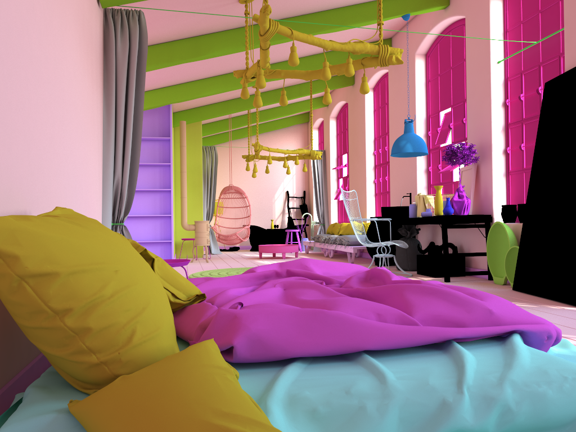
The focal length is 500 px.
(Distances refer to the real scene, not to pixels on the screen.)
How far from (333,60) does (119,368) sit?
824 cm

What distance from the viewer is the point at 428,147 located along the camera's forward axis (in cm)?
824

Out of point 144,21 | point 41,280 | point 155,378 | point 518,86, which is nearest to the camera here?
point 155,378

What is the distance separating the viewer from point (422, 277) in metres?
6.69

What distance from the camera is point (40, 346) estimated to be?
1.51 meters

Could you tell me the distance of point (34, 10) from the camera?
7.94 ft

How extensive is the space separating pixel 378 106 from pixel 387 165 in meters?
1.34

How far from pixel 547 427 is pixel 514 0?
234 inches

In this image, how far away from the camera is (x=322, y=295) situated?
236cm

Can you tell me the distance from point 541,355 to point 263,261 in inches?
324

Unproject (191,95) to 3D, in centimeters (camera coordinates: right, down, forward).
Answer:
(-162, -212, 839)

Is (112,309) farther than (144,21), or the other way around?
(144,21)

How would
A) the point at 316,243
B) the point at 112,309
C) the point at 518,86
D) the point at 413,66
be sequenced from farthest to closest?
1. the point at 316,243
2. the point at 413,66
3. the point at 518,86
4. the point at 112,309

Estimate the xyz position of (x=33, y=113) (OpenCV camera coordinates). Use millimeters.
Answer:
(-1219, -517, 2390)

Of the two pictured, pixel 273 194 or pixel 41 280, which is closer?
pixel 41 280

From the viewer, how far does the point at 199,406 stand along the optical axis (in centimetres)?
121

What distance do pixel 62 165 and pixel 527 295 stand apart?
4313mm

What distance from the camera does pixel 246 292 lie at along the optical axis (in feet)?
8.43

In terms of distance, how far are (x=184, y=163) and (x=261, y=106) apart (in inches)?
199

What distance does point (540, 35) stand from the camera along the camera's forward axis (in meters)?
5.67

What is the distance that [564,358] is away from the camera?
263 cm

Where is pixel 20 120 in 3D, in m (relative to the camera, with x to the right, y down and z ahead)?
(-1.18, -0.45, 2.20)

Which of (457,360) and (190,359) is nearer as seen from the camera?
(190,359)
